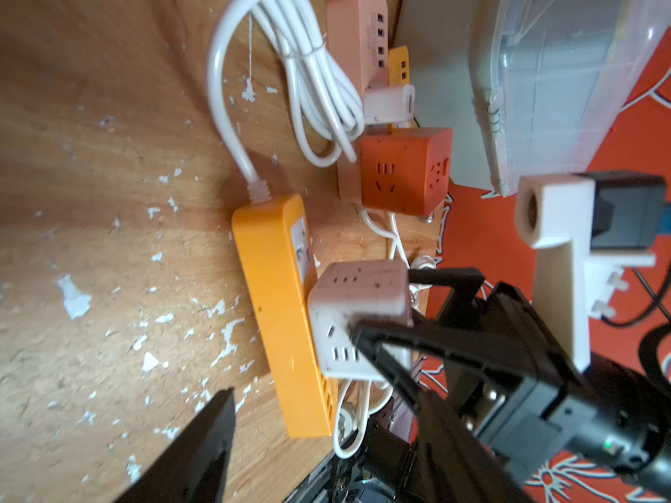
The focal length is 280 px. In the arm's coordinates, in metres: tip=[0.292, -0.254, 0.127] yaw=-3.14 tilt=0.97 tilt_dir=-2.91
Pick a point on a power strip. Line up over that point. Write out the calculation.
Power strip: at (358, 290)
Going straight down, the gripper lands at: (159, 306)
Offset right in the image ~ 0.072 m
Offset up in the image ~ 0.005 m
Image right, in the arm's axes = (cos(yaw), sin(yaw)) = (cos(-3.14), sin(-3.14)) = (-1.000, -0.002)
Image up, in the arm's axes = (-sin(yaw), cos(yaw)) = (0.002, -1.000)
Move = offset right * image right + offset up * image up = 0.072 * (-1.000, -0.002) + 0.005 * (0.002, -1.000) = (-0.072, -0.005) m
Target = tip + move = (0.292, -0.254) + (-0.072, -0.005) = (0.220, -0.259) m
Distance to move = sqrt((-0.072)**2 + (-0.005)**2) = 0.072 m
Lined up before the move (within 0.02 m)? 0.072 >= 0.02, so no
